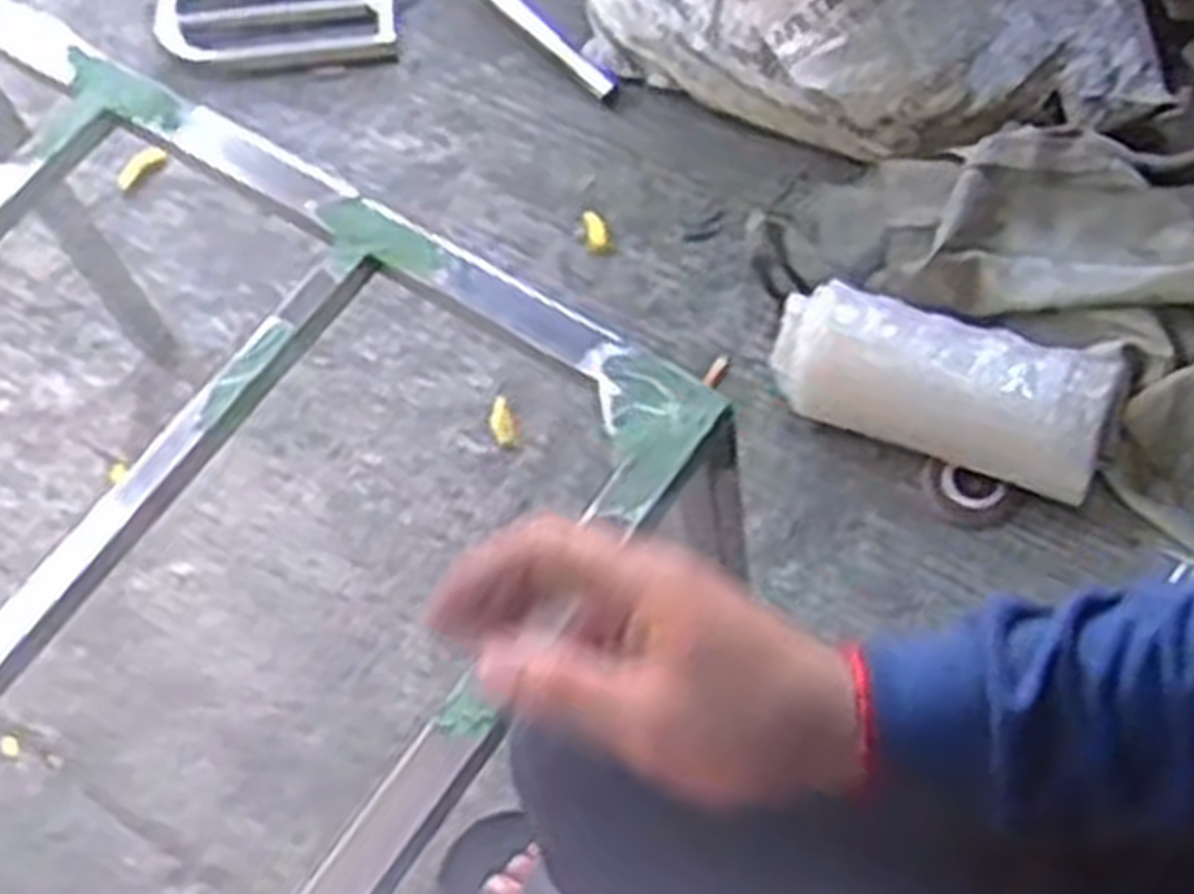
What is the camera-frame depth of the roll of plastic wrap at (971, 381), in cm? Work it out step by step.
Edge pixels: (779, 323), (1106, 435)
Actual size across the view ~ 28.6 cm
Apparent size = sqrt((1106 - 779)**2 + (435 - 323)**2) = 346 px
Focal length ~ 1500 px
Depth = focal length * actual size / apparent size = 1500 * 28.6 / 346 = 124.0 cm
